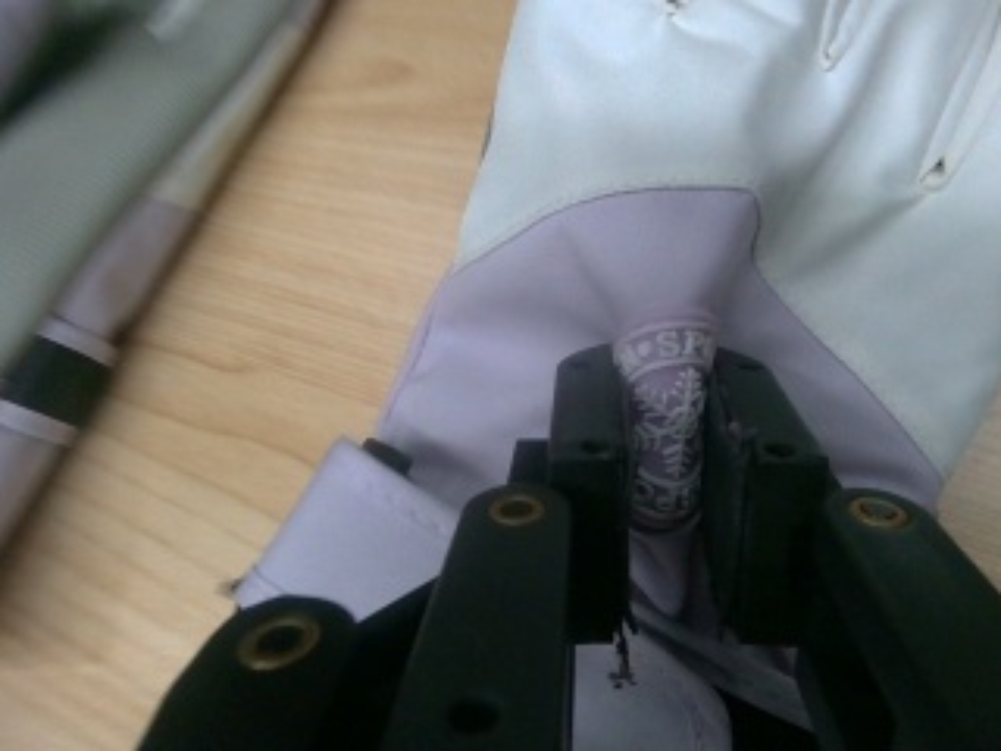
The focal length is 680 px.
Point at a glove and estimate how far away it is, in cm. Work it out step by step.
Location: (786, 176)
Endpoints: (474, 190), (973, 430)
Span in pixels = √((973 - 474)² + (430 - 190)²) = 554 px
Real span ≈ 9.3 cm
Depth = focal length × real span / span in pixels = 680 × 9.3 / 554 = 11.4 cm
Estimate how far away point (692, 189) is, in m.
0.099
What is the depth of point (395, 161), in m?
0.183
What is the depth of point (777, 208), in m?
0.109
